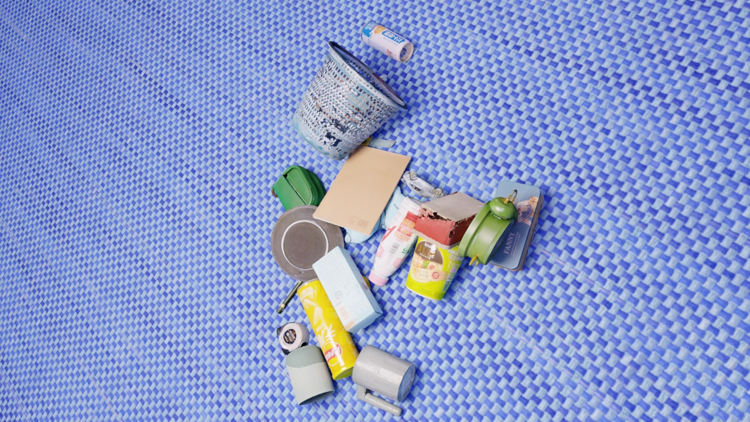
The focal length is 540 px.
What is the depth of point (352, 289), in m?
1.119
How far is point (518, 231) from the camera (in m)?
1.028
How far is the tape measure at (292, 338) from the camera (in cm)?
121.5
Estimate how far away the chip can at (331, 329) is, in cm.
116.2
